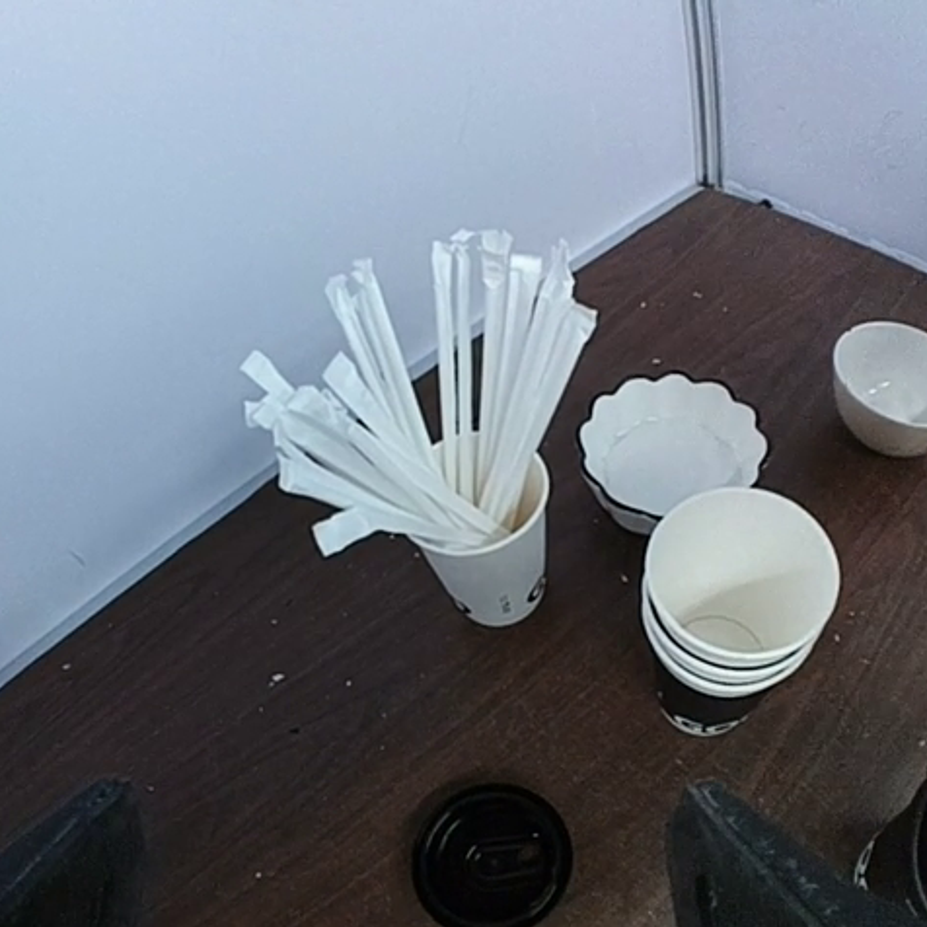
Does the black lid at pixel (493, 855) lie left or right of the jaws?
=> right
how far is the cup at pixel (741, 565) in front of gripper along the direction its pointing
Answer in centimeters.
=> 19 centimeters
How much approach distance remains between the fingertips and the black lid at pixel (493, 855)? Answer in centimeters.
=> 15 centimeters
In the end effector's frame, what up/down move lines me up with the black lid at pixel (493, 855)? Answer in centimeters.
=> down by 23 centimeters
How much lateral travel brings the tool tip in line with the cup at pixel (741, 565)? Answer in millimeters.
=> right by 162 millimeters
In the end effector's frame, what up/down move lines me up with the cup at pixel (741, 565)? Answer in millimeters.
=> down by 67 millimeters
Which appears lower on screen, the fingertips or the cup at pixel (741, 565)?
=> the fingertips
